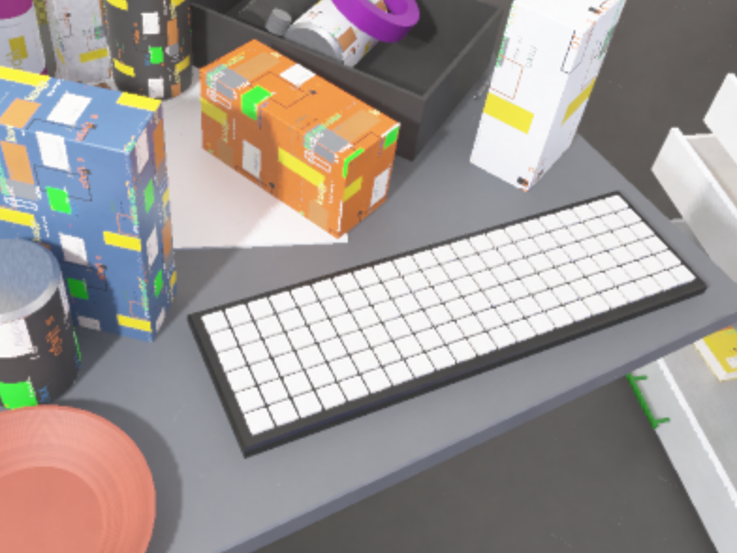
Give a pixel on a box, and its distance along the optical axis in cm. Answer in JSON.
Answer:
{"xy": [297, 136], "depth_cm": 69.7}

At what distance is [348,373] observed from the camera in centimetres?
63.7

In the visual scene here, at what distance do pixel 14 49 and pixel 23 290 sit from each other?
1.194 ft

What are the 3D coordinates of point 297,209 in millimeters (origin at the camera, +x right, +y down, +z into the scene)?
(-64, -61, 757)

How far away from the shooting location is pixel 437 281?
0.708 metres

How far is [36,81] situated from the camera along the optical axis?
539 mm

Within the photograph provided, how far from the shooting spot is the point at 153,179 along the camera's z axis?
56.2 centimetres

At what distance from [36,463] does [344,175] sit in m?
0.319

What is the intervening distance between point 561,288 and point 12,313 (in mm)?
436

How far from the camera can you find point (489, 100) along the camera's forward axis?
0.780m

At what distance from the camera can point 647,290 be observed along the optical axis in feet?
2.393

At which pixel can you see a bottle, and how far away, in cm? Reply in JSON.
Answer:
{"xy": [4, 10], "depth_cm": 75.9}

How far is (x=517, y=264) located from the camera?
0.732m

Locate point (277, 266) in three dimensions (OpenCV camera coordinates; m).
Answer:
(-0.079, -0.009, 0.720)

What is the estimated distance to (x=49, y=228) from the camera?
0.573 metres
